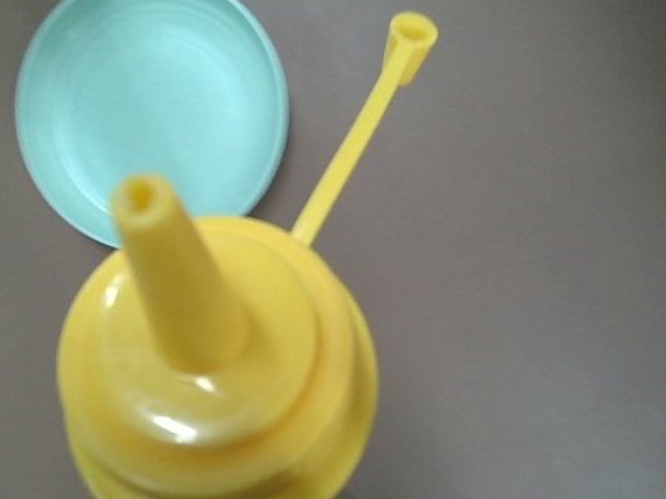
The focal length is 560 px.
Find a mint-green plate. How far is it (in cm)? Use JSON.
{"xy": [153, 74], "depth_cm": 41.4}
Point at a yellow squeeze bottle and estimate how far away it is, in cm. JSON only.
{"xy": [220, 373], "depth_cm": 7.9}
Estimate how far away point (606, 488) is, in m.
0.41
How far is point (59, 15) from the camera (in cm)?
40.2
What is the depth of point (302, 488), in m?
0.08
